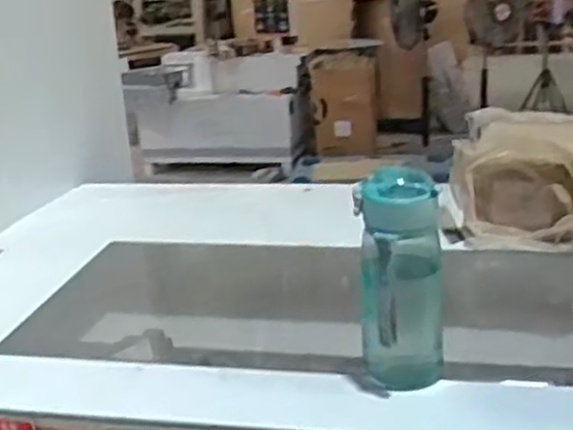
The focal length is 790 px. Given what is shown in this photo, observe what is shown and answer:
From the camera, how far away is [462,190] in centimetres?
103.5

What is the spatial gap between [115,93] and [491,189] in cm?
83.8

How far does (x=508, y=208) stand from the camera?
3.327ft

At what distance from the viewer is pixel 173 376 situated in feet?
2.536

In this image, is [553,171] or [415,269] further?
[553,171]

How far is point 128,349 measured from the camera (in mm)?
947

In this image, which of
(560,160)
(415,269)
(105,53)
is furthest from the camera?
(105,53)

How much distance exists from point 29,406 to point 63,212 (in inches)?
19.88

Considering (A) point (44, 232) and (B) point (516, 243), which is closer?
(B) point (516, 243)

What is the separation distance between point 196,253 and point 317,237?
9.67 inches

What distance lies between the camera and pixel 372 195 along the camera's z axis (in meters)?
0.697

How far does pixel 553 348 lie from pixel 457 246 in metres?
0.191

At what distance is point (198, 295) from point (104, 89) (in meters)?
0.678

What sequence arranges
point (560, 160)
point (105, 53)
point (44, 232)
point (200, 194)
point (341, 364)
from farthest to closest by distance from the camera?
point (105, 53)
point (200, 194)
point (44, 232)
point (560, 160)
point (341, 364)

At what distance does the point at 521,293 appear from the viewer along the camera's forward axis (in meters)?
1.020

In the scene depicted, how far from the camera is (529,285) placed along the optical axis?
1011mm

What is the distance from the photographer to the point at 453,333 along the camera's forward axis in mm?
991

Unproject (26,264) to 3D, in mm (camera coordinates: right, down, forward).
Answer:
(-349, 66, 1054)

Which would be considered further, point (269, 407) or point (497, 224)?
point (497, 224)

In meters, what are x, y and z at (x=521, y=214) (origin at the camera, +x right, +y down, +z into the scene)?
(0.302, -0.001, 1.010)

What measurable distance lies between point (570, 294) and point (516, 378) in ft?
0.486

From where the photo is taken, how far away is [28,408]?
2.518 feet

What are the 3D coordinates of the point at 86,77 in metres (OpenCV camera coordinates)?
(-0.387, -0.267, 1.519)
